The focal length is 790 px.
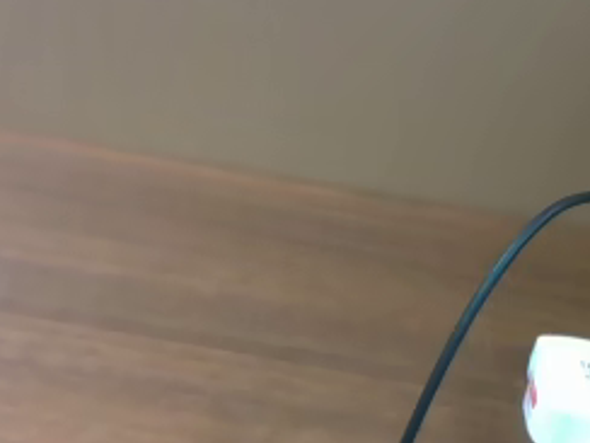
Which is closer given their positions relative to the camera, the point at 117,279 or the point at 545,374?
the point at 545,374

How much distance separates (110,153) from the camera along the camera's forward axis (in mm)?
636

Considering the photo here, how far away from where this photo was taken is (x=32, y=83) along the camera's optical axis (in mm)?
636

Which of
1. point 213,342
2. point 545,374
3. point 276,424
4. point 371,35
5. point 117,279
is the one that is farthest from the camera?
point 371,35

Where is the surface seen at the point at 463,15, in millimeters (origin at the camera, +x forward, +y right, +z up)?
(562, 123, 150)

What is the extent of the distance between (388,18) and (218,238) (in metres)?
0.200

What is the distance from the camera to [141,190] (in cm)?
58.7

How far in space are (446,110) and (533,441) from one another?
30.9 centimetres

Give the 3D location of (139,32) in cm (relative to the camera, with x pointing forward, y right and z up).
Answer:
(60.6, -11.0, 13.8)

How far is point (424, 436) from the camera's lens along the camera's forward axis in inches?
14.83

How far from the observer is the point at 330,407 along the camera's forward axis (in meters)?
0.392

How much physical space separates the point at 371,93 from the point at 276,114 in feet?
0.245

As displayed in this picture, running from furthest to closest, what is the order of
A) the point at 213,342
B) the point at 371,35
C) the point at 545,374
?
the point at 371,35 → the point at 213,342 → the point at 545,374

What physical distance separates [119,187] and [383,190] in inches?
7.76

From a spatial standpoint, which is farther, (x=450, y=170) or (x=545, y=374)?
(x=450, y=170)

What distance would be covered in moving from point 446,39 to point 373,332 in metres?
0.241

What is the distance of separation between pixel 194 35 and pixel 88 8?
7.7 cm

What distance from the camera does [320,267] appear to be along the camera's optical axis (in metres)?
0.517

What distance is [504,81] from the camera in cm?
57.7

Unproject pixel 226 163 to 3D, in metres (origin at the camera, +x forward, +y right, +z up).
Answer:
(0.641, -0.050, 0.046)

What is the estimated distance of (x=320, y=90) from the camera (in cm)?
60.4

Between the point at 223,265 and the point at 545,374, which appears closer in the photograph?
the point at 545,374

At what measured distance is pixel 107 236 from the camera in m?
0.525
